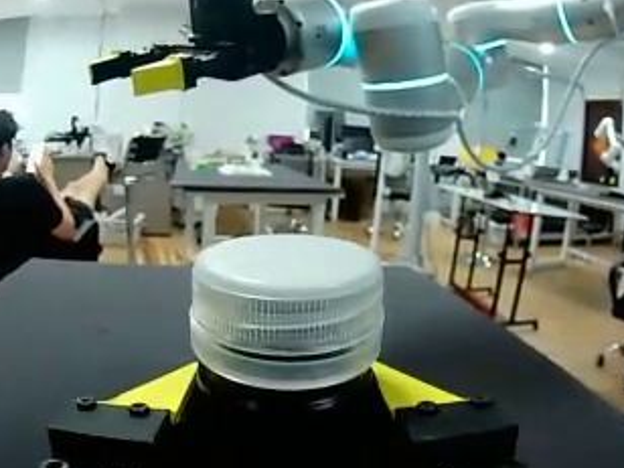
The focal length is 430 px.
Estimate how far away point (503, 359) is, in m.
0.403
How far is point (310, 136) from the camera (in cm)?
431.4
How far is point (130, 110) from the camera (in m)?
4.016
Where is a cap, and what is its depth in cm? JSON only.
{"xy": [286, 304], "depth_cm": 8.0}
